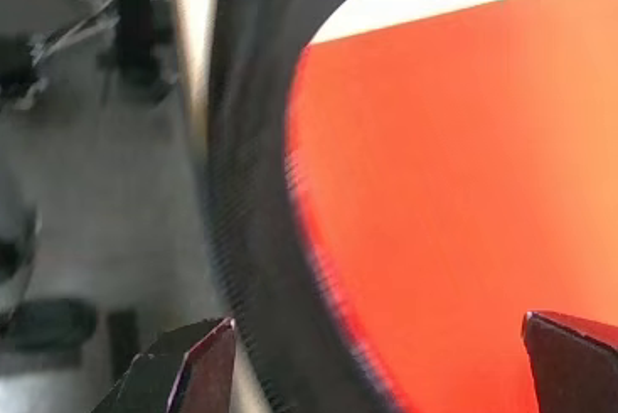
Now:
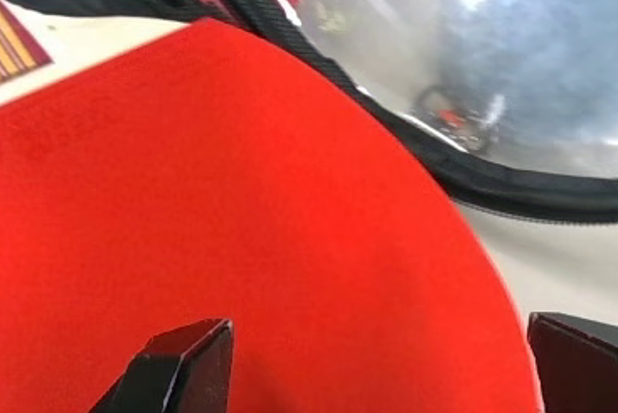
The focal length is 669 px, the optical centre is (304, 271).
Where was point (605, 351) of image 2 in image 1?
on the gripper
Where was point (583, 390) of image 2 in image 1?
on the gripper
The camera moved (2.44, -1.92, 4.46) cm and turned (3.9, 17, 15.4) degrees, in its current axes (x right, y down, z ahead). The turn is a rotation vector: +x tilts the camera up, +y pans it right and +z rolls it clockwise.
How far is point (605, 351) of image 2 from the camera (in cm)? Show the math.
Same point in image 1: it moves with the camera, so can't triangulate
Estimated depth ≈ 8.0 cm
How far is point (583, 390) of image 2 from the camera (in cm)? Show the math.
Same point in image 1: it moves with the camera, so can't triangulate
Estimated depth ≈ 8.4 cm
